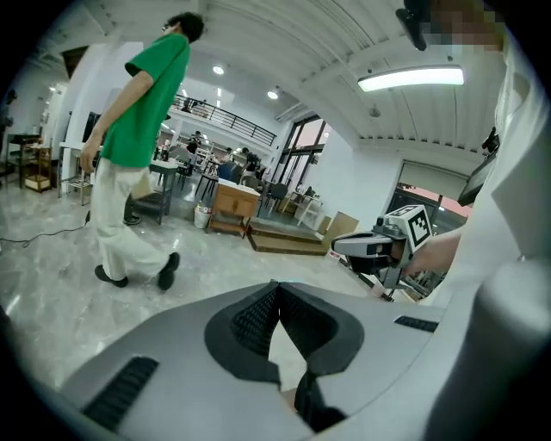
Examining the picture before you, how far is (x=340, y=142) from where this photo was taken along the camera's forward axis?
10.608 feet

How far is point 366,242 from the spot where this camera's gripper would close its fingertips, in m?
0.163

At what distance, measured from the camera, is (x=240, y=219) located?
223.7 centimetres

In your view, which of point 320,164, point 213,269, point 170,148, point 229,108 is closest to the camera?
point 213,269

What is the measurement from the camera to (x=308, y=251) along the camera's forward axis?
2362 millimetres

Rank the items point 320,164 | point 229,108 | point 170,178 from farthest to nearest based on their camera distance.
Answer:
point 229,108 → point 320,164 → point 170,178

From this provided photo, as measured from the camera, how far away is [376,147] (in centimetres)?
234.1

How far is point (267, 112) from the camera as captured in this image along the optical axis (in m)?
5.740

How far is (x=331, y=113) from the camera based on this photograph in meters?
2.129

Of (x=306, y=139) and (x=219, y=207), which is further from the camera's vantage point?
(x=306, y=139)

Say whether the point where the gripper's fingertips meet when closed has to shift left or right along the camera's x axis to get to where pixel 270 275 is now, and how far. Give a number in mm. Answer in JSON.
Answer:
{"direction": "left", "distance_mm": 77}

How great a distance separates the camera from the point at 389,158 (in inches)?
82.54

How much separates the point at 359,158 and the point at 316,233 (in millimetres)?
2171

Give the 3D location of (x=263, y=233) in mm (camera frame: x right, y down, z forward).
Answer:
(-213, 220, 2158)

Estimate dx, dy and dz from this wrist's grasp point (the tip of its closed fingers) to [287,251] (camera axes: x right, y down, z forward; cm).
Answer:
(16.4, 44.6, 199.2)

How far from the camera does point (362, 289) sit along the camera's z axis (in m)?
1.802

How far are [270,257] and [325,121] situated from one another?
290.5 centimetres

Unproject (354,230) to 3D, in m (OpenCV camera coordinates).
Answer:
(1.651, 0.207, 2.535)

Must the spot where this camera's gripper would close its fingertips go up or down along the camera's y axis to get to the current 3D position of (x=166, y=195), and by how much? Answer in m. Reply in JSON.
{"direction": "up", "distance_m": 0.431}

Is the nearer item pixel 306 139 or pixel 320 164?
pixel 320 164

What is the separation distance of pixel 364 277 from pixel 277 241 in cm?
181.6

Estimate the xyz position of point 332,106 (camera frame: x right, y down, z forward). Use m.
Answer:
(1.144, -2.337, 2.031)

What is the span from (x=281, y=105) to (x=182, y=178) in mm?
6352

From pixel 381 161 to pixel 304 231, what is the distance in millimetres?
2372

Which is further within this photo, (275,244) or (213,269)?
(275,244)

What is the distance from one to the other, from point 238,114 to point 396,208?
7.526 metres

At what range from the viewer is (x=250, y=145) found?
6.130 m
